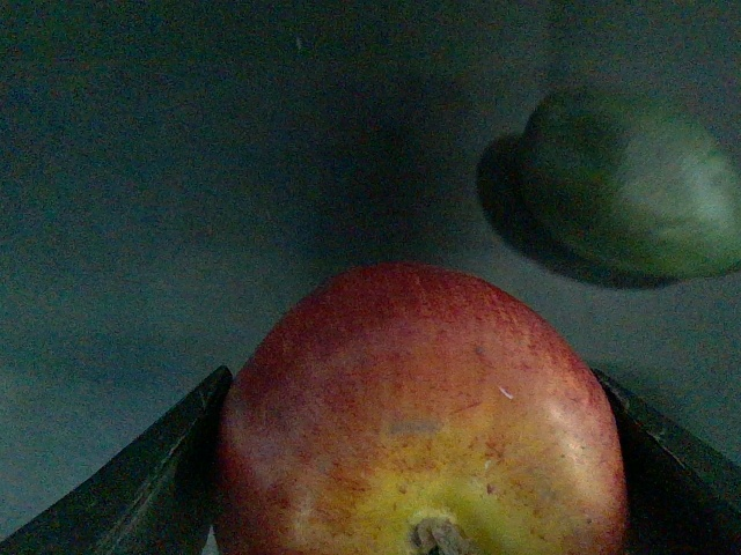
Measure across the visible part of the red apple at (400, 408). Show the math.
Physical size ≈ 6.5 cm
Endpoints: (224, 408), (610, 408)
Size in the image = 610 - 224 = 386 px
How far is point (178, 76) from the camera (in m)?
0.212
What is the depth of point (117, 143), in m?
0.210
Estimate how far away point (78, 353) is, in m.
0.203
